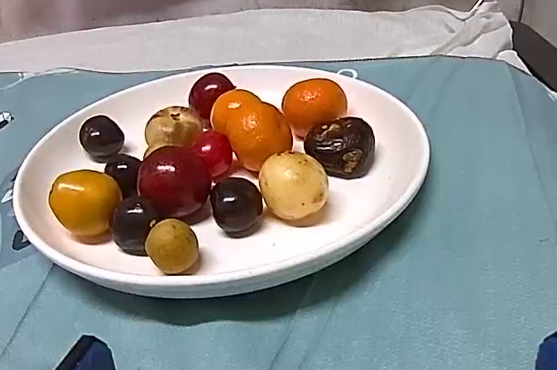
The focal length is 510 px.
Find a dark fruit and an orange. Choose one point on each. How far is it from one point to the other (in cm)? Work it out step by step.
Dark fruit: at (236, 201), depth ≈ 26.3 cm
Orange: at (259, 134), depth ≈ 30.4 cm
Offset across the image ≈ 4.0 cm
Depth offset = 30.4 - 26.3 = 4.1 cm
Distance = √(offset across the image² + depth offset²) = √(4.0² + 4.1²) = 5.7 cm
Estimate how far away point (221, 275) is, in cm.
20.3
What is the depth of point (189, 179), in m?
0.27
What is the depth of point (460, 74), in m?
0.41
